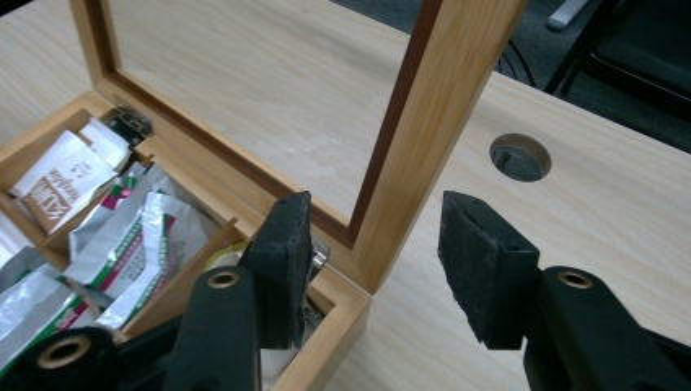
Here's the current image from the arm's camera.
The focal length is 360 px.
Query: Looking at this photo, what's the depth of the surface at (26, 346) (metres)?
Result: The depth is 0.150 metres.
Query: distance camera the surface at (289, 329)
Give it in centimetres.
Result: Somewhere near 7.5 centimetres.
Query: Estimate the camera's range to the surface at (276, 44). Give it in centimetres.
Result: Around 36.9 centimetres.
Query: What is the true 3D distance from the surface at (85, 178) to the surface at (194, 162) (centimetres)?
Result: My estimate is 6.8 centimetres.
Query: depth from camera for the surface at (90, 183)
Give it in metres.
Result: Its depth is about 0.202 metres.
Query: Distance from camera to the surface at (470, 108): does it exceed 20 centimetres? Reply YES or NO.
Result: NO
